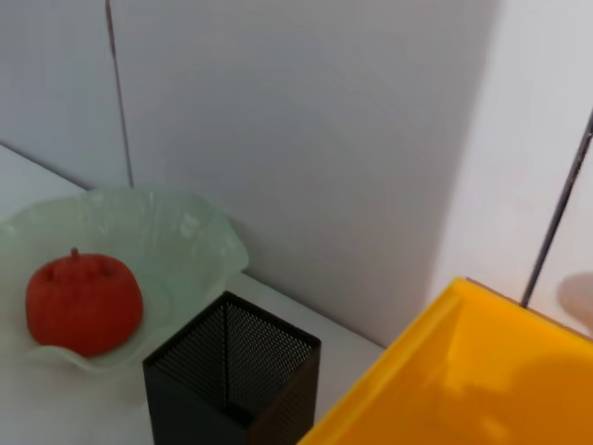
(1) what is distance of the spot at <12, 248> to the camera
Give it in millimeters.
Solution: 472
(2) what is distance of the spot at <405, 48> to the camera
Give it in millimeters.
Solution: 346
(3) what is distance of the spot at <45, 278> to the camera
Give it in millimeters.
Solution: 432
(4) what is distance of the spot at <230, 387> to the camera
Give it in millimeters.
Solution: 383
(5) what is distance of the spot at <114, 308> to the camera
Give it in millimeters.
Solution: 426
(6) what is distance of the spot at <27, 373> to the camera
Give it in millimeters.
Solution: 424
